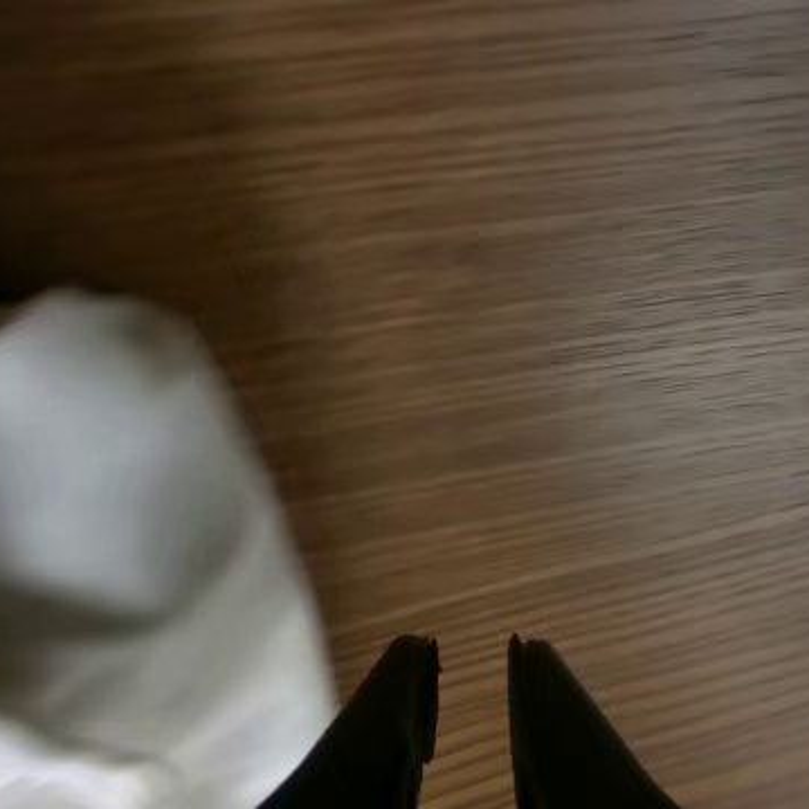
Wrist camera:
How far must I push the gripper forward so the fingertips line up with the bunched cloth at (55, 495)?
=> 2.8 cm
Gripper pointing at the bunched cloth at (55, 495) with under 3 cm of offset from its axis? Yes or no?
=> No
